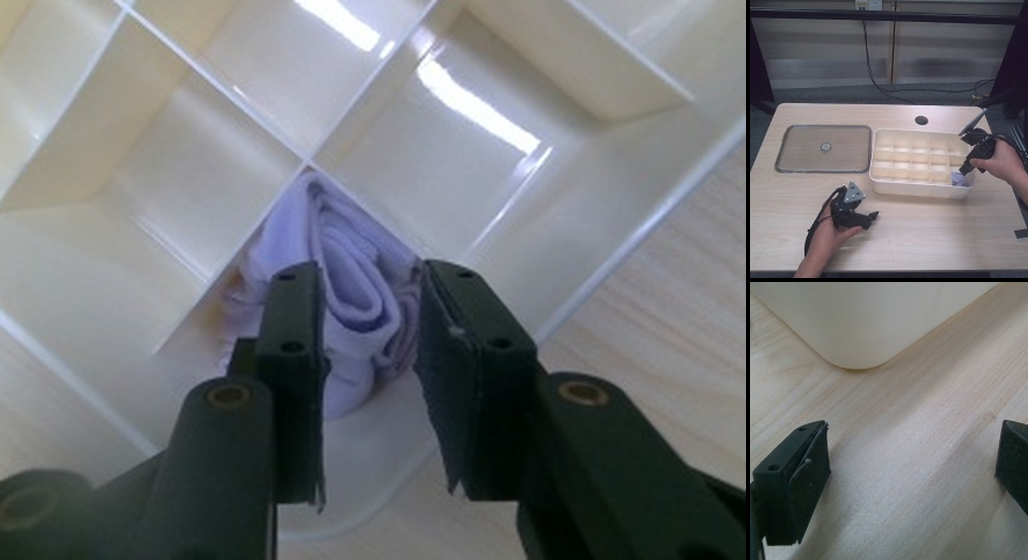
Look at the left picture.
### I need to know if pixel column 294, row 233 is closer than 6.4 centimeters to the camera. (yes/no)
No

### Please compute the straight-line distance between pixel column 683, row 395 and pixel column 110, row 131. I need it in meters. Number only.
0.194

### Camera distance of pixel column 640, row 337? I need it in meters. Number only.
0.181

